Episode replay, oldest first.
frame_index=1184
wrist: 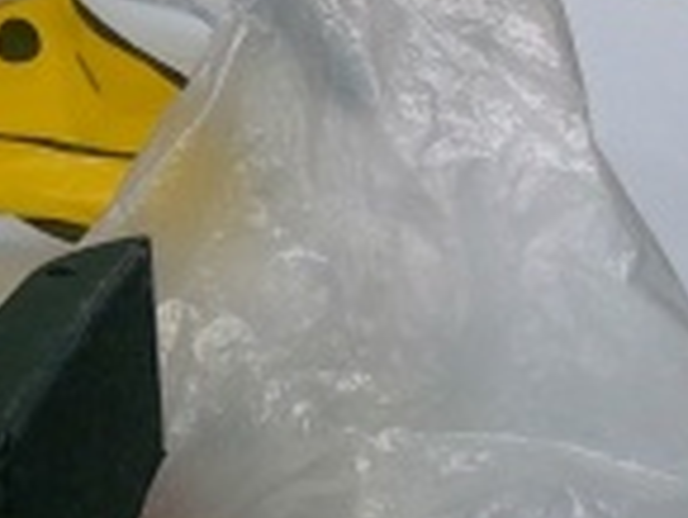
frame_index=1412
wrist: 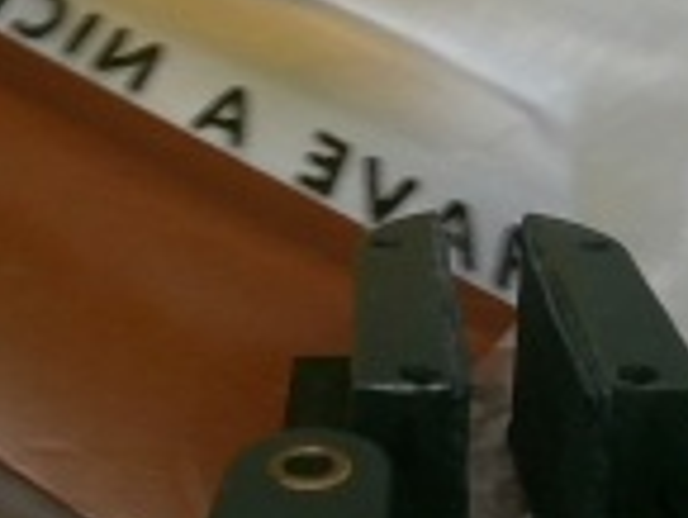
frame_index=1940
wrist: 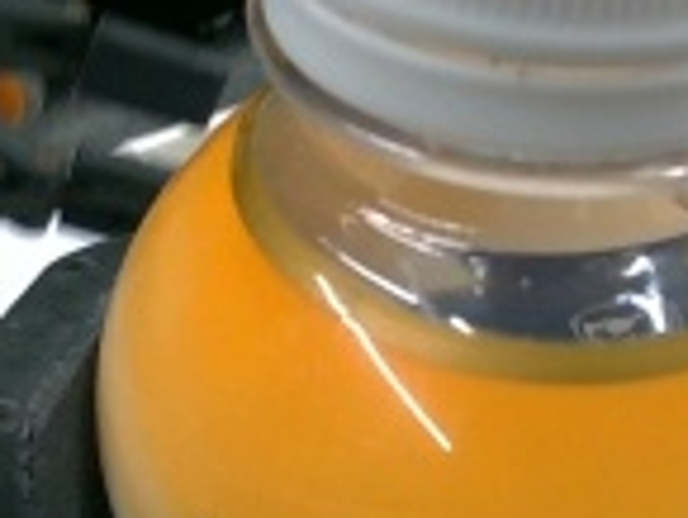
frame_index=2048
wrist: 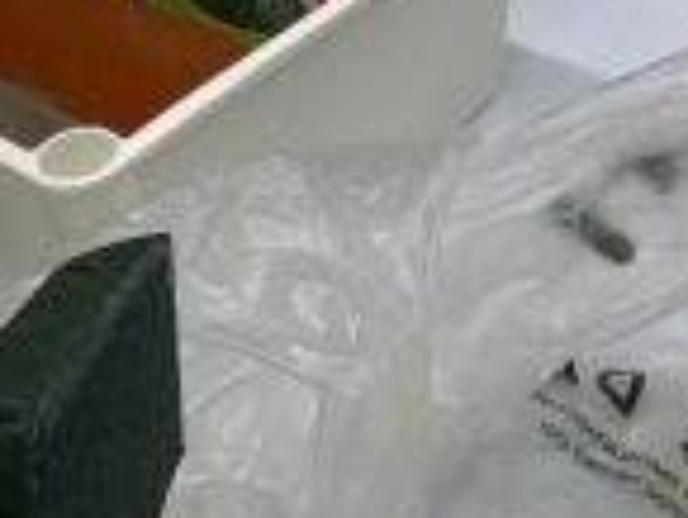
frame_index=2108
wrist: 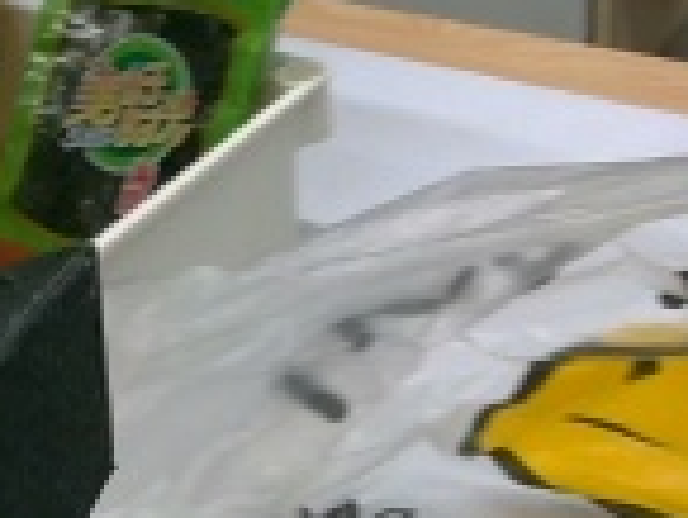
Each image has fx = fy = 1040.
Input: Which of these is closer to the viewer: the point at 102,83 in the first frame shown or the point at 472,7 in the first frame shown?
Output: the point at 472,7 in the first frame shown
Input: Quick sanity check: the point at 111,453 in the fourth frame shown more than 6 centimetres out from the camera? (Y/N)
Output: Y
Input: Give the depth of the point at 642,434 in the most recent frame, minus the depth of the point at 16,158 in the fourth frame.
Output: 5.9 centimetres
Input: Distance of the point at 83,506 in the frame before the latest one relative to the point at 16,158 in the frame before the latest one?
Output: 14.0 centimetres
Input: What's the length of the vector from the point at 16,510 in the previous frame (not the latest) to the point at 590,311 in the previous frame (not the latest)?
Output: 12.9 centimetres
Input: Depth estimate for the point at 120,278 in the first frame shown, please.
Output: 8.8 centimetres
